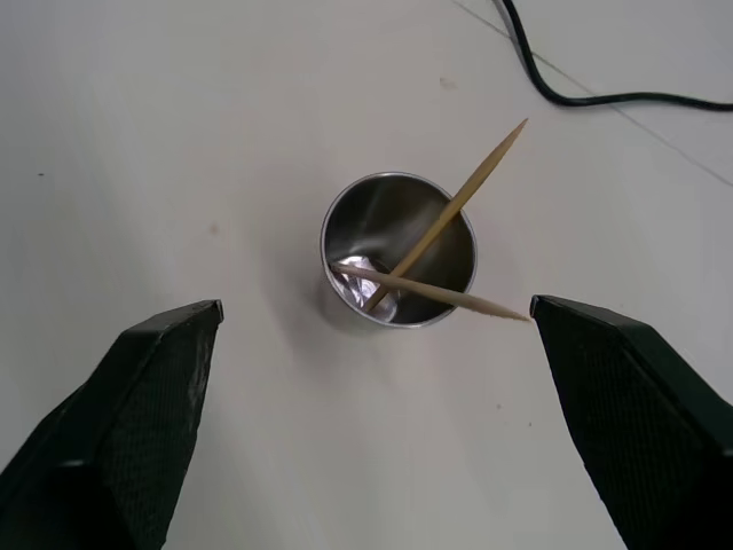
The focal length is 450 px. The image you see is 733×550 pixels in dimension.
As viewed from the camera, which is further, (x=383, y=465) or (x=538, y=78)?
(x=538, y=78)

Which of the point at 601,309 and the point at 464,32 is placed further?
the point at 464,32

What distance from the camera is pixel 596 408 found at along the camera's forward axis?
0.252ft

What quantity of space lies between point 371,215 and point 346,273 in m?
0.030

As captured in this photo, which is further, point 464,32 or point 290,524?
point 464,32

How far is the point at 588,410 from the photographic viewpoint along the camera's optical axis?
0.261 feet

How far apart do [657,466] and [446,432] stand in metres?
0.186

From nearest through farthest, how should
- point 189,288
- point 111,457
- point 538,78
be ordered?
point 111,457 < point 189,288 < point 538,78

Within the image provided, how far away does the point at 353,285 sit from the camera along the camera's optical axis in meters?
0.234

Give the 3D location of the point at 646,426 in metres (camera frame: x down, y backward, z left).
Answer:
(0.022, -0.064, -0.041)

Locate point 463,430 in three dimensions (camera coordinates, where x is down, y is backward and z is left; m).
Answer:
(0.083, -0.240, -0.055)

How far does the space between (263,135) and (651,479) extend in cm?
26.6

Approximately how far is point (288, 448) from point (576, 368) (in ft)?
0.578

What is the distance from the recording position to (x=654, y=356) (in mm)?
67

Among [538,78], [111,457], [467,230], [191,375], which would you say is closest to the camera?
[111,457]

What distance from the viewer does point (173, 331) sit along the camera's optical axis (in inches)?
3.05

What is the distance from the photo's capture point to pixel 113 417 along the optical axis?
58mm

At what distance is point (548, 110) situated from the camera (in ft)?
1.083

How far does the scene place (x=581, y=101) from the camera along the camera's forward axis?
32.5cm

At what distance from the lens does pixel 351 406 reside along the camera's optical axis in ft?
0.781

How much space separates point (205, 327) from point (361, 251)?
146 mm

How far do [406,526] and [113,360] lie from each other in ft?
0.660

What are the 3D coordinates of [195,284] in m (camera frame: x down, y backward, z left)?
(0.006, -0.244, 0.089)
